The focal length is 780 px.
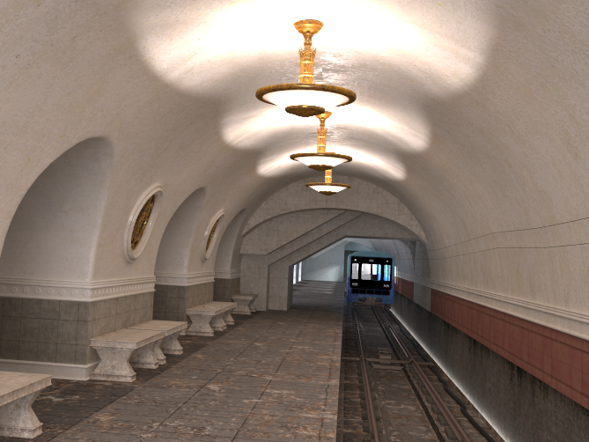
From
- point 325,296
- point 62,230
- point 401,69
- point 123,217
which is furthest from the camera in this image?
point 325,296

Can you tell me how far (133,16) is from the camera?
6403 millimetres

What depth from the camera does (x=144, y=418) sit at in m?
7.71

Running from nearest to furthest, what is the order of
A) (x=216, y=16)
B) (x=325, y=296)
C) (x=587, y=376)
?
(x=216, y=16), (x=587, y=376), (x=325, y=296)

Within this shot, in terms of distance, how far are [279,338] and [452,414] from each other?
4031 millimetres

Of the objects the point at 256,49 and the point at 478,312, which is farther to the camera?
the point at 478,312

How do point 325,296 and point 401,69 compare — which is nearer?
point 401,69

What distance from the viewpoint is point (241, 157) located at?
14636 millimetres

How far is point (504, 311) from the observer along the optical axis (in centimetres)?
1208

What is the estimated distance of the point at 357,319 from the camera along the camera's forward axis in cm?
3340

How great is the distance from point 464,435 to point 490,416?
2.18m

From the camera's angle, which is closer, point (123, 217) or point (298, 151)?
point (123, 217)

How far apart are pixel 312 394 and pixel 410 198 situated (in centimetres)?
1073

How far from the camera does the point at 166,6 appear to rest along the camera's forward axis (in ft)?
21.5

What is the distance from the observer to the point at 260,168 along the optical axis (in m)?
17.0

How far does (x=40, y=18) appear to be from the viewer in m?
5.47

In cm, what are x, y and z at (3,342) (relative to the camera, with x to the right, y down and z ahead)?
(-370, 155, 976)

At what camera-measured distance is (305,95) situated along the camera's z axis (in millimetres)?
7473

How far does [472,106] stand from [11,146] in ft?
16.4

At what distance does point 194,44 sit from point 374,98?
12.7 feet

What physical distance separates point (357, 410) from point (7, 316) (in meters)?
6.90

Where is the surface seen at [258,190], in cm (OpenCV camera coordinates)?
(-92, -77, 1970)

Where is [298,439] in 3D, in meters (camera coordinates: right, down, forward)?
(0.03, 1.99, 7.24)
